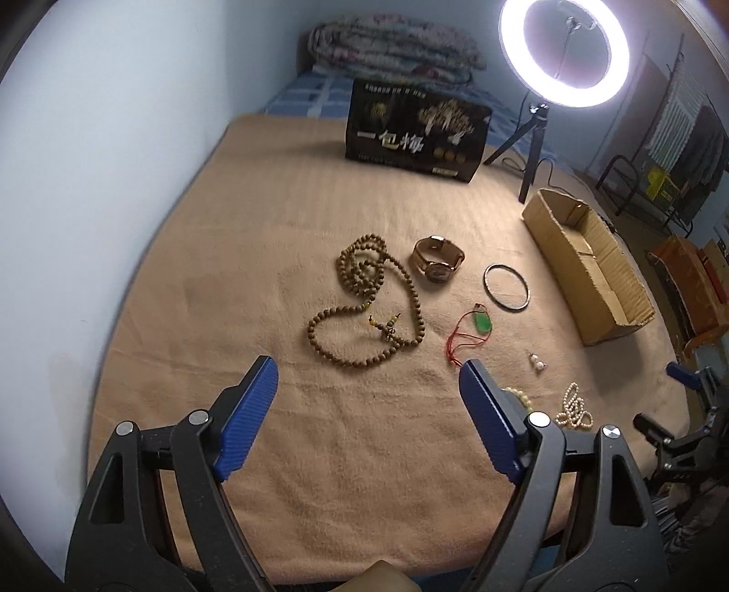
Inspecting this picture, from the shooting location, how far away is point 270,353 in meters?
0.244

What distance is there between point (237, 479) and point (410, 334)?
214 millimetres

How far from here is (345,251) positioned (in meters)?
0.315

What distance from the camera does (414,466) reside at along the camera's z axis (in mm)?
202

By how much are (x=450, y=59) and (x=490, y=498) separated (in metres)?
1.341

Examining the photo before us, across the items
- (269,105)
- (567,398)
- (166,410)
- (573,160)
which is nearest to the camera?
(166,410)

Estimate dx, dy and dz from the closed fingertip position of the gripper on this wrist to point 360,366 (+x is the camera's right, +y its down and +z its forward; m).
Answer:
(-0.005, 0.038, 0.119)

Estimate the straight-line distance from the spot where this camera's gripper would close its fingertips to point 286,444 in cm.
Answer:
13.5

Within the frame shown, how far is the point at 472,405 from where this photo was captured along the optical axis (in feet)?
0.315

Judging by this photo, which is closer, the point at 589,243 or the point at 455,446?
the point at 455,446

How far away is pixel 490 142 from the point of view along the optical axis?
667 mm

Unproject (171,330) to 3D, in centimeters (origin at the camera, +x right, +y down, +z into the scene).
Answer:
(-19.8, 4.5, 23.6)

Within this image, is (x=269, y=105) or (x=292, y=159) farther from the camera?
(x=269, y=105)

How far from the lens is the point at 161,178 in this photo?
0.991 feet

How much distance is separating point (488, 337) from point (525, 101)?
6.180ft

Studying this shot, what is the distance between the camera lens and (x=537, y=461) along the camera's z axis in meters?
0.052

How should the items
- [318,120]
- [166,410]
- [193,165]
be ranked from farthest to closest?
1. [318,120]
2. [193,165]
3. [166,410]

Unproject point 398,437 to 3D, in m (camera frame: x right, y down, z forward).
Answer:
(0.028, 0.130, 0.216)

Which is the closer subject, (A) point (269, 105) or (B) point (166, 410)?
(B) point (166, 410)

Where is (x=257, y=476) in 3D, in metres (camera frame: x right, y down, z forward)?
(-0.089, 0.154, 0.179)

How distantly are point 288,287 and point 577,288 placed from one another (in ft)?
1.207

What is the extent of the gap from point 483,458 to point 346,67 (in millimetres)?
1263

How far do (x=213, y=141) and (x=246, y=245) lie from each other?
0.994ft

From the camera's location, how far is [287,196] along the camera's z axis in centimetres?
37.2

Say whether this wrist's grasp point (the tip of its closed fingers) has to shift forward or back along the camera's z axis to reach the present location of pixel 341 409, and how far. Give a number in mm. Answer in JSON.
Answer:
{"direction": "forward", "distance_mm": 94}

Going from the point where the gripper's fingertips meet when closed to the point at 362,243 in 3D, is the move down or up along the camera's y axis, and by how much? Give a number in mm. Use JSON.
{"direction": "up", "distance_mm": 87}

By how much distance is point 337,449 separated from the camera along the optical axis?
0.204 metres
